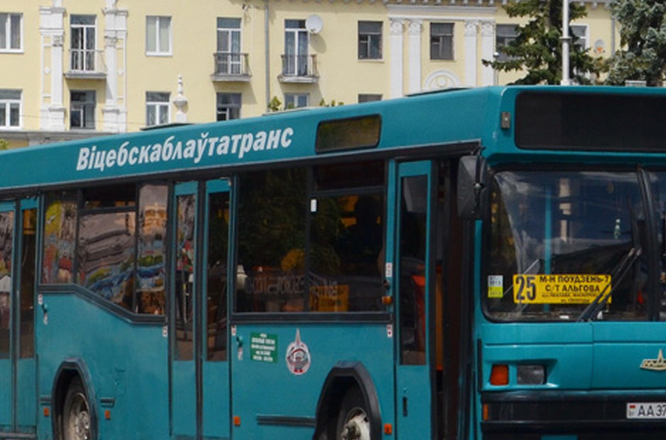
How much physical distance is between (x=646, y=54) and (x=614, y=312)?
1725 inches

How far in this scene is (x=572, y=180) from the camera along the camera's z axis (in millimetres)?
14308

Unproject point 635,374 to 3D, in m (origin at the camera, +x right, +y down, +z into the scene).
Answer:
(1.85, 0.94, 14.24)

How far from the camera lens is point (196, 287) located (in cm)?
1742

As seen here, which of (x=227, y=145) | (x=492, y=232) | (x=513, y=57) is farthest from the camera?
(x=513, y=57)

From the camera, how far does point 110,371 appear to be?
61.1ft

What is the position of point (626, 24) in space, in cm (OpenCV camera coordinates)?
(743, -493, 5848)

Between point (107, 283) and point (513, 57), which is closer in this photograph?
point (107, 283)

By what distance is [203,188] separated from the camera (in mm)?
17418

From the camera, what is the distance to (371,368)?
1514cm

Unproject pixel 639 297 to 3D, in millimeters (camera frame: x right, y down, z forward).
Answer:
(1887, 478, 14288)

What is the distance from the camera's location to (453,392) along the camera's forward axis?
14.3 m

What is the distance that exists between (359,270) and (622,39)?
147 ft

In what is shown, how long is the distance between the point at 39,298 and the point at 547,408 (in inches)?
280

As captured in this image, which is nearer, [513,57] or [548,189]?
[548,189]

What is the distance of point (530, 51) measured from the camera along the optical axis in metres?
67.3

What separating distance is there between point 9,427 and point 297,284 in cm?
536

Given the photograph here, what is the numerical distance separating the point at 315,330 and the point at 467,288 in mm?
1935

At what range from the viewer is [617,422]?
14235mm

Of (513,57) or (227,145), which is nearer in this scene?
(227,145)

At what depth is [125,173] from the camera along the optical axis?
731 inches

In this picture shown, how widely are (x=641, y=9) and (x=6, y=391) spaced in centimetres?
3915

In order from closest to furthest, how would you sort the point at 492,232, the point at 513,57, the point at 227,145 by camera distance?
the point at 492,232 → the point at 227,145 → the point at 513,57
